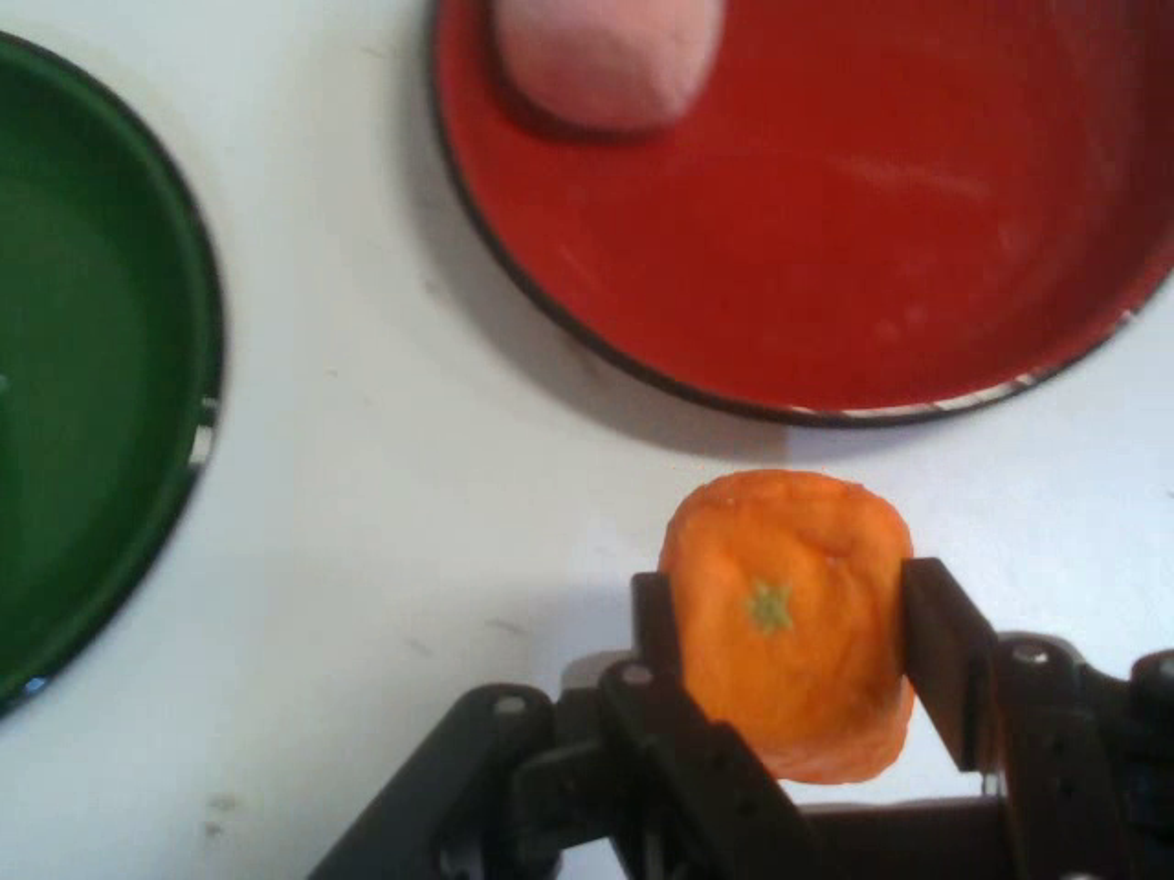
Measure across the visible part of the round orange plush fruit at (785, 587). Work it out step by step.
Actual size ≈ 5.2 cm
Edges: (784, 471), (788, 777)
Apparent size = sqrt((788 - 784)^2 + (777 - 471)^2) = 306 px
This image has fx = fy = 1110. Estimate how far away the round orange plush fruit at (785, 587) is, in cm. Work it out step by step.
Distance from the camera = focal length * actual size / apparent size = 1110 * 5.2 / 306 = 18.9 cm
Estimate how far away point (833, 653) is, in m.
0.18
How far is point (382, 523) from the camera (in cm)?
32.5
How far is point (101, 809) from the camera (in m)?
0.30
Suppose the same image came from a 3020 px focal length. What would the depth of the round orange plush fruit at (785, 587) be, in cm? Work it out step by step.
Distance from the camera = focal length * actual size / apparent size = 3020 * 5.2 / 306 = 51.3 cm
